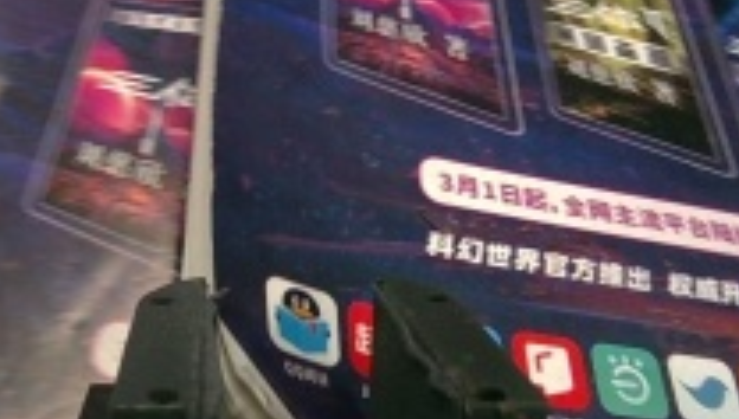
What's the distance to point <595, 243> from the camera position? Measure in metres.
0.172 m
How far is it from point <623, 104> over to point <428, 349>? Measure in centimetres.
13.1 cm
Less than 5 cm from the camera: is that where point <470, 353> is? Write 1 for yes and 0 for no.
0
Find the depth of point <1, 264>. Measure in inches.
4.7 in
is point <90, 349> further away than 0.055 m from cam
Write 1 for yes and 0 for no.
1
